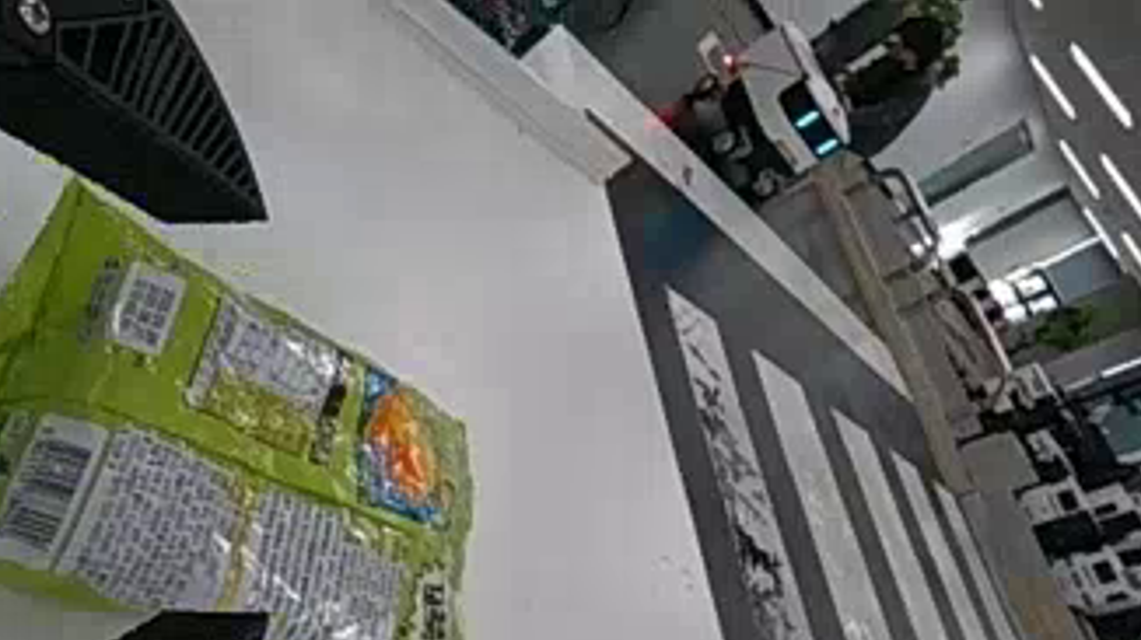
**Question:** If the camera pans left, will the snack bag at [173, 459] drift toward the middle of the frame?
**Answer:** Yes.

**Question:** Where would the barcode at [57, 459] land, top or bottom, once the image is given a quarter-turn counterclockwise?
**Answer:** Bottom.

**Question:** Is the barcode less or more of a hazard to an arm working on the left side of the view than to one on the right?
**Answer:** More.

